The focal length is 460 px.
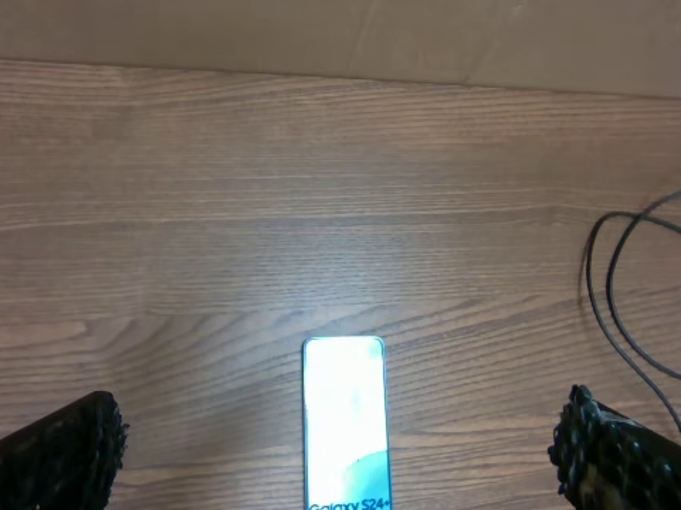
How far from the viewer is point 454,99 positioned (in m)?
0.539

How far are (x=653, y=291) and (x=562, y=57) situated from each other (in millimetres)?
290

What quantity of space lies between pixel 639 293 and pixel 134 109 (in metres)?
0.583

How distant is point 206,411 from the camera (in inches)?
15.59

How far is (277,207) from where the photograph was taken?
458 mm

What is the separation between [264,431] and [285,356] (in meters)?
0.067

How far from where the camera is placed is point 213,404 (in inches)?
15.72

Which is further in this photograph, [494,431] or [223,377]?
[494,431]

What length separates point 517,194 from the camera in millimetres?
523

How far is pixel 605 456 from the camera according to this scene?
0.272ft

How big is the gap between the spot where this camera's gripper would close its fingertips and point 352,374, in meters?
0.337

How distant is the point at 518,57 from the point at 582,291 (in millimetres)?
271

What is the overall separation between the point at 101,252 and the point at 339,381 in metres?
0.243

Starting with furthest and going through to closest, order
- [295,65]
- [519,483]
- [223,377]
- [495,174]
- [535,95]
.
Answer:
[535,95]
[495,174]
[295,65]
[519,483]
[223,377]

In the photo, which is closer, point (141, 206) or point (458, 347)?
point (141, 206)

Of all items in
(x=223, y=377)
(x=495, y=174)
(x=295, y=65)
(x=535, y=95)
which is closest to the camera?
(x=223, y=377)

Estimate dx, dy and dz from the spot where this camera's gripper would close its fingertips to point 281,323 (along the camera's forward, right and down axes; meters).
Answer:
(0.334, -0.055, 0.030)

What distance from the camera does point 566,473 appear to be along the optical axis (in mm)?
96

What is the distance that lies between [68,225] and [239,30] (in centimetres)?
23.8

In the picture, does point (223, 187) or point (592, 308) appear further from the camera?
point (592, 308)

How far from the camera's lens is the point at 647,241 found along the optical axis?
1.789 ft

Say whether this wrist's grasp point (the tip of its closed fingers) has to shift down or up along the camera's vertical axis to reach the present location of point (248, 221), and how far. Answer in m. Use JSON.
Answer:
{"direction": "up", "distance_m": 0.066}

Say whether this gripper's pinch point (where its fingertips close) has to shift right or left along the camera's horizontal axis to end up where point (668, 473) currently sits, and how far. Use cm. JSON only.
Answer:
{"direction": "right", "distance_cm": 4.8}

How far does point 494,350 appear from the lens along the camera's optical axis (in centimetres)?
46.7

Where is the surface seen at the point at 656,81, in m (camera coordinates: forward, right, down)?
(0.576, 0.402, -0.221)

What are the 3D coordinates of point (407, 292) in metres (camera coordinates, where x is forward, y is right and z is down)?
(0.464, 0.068, 0.038)

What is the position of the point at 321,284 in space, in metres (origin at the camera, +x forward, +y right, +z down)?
(0.447, -0.018, 0.028)
